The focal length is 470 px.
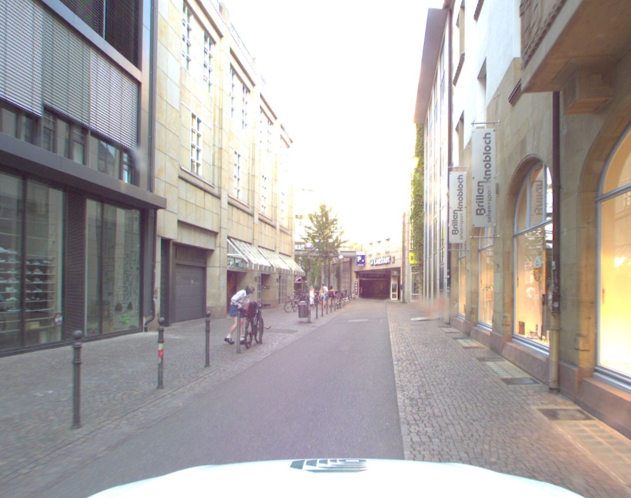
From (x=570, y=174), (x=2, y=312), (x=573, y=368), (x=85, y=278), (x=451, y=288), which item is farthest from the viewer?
(x=451, y=288)

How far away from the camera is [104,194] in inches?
491

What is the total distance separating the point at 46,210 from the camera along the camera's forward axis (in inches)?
450

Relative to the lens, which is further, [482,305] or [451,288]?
[451,288]

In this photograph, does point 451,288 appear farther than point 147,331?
Yes

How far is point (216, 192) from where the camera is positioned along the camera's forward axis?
21265 mm

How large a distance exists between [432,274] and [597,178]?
62.5 ft

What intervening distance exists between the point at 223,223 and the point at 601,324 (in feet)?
58.7

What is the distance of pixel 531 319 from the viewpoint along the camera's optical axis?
9531 mm

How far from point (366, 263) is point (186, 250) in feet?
110

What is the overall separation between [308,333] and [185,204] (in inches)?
270

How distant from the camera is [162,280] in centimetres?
1628

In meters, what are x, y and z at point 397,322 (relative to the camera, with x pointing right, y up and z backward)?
(3.36, -3.02, -18.84)

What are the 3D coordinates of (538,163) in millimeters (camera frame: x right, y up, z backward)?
(3802, 1431, -8018)

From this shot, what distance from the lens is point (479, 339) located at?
11.9 metres

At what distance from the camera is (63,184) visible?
11.0 m

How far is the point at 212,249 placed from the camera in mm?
20973

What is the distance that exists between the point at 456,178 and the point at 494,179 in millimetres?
4051

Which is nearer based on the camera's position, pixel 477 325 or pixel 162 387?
pixel 162 387

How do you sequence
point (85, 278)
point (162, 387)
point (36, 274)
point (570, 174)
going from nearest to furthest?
point (570, 174) → point (162, 387) → point (36, 274) → point (85, 278)

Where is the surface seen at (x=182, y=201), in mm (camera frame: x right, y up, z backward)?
(-4978, 1716, -17674)

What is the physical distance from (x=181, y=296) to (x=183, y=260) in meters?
1.45

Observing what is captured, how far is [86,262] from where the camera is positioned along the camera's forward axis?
12.0 metres
